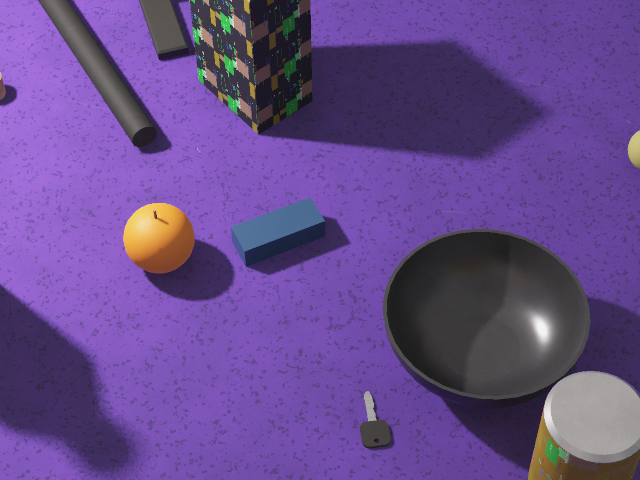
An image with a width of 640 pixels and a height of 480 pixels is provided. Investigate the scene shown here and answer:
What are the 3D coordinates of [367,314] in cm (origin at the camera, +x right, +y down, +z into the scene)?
(4.0, 6.2, 114.7)

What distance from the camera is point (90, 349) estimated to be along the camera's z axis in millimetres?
1129

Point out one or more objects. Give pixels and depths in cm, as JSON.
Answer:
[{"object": "key", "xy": [373, 427], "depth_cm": 107.9}]

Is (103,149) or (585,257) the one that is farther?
(103,149)

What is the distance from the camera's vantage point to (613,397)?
0.969 m

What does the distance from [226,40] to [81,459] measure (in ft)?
1.282

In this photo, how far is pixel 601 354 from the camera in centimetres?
112.1

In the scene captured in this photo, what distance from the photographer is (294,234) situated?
1175 millimetres

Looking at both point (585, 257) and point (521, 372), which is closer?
point (521, 372)

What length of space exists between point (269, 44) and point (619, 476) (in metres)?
0.479

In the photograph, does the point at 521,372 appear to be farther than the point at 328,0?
No

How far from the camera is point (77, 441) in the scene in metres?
1.076

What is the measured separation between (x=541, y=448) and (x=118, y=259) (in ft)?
1.343

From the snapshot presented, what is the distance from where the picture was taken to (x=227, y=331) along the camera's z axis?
1138mm

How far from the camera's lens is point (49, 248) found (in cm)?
119.3

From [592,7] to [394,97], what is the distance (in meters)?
0.235

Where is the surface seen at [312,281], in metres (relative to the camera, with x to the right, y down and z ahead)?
(-0.006, 0.035, 1.169)

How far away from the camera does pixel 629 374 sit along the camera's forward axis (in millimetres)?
1110
